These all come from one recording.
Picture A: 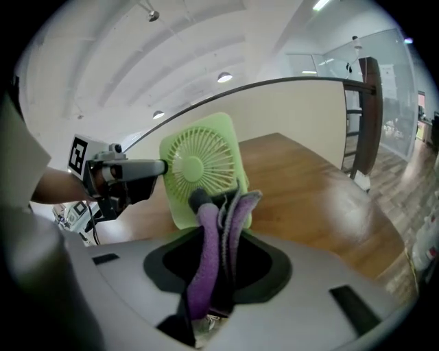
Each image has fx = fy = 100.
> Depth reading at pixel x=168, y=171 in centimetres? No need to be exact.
15 cm.
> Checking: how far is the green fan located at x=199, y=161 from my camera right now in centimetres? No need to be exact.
13 cm.
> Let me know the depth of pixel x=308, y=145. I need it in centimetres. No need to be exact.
50 cm.
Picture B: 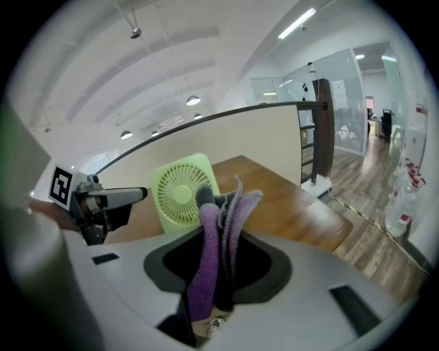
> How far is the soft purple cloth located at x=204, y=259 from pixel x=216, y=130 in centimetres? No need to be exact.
59 cm.
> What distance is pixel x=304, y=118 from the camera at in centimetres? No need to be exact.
72 cm.
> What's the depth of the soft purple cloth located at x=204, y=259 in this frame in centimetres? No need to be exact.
8 cm.
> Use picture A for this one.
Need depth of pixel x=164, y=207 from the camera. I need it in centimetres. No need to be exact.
27 cm.
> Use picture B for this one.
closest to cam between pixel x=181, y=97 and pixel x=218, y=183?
Pixel x=218, y=183.
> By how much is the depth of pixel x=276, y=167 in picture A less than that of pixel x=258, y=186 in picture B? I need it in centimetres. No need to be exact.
6 cm.
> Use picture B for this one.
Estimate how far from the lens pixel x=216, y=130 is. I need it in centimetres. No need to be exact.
57 cm.
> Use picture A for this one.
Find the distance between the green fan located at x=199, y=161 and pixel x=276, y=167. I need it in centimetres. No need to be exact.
20 cm.
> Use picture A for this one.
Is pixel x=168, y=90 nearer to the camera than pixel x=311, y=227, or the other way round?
Pixel x=311, y=227.
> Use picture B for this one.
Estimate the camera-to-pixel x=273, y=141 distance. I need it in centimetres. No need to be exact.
65 cm.
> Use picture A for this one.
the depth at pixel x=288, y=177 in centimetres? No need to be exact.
19 cm.
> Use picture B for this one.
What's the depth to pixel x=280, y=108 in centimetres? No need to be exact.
57 cm.
